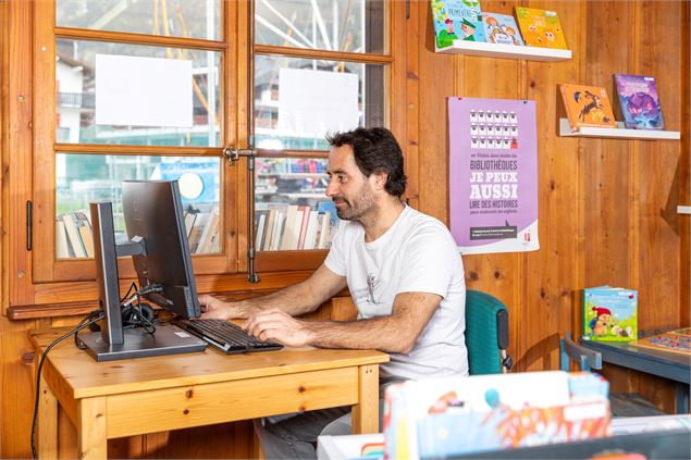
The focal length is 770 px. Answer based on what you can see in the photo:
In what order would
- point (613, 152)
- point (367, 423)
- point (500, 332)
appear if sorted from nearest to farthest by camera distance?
point (367, 423) < point (500, 332) < point (613, 152)

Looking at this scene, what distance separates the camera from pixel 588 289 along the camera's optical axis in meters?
3.24

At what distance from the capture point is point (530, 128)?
10.5ft

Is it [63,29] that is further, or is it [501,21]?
[501,21]

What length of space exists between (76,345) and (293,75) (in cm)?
124

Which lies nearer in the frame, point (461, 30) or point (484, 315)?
point (484, 315)

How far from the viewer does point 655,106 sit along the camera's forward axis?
345cm

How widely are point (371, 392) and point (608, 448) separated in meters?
1.05

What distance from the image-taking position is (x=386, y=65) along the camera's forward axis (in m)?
2.95

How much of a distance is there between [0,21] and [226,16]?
723 millimetres

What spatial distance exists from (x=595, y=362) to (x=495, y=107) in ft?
3.56

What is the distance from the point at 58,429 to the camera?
8.14 feet

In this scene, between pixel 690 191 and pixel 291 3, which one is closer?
pixel 291 3

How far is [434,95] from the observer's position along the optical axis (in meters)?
3.01

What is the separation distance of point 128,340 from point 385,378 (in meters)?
0.78

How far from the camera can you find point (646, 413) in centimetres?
297

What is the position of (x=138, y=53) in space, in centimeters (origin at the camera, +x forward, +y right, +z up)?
(257, -69, 59)

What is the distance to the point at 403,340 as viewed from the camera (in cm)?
213

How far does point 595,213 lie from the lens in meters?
3.38

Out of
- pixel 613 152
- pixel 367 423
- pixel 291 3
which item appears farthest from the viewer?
pixel 613 152

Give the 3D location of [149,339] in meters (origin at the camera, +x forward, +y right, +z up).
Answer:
(2.11, -0.54, -0.30)

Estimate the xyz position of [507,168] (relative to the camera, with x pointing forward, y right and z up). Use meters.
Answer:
(3.15, 0.66, 0.25)

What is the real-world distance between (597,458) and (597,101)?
8.38 ft
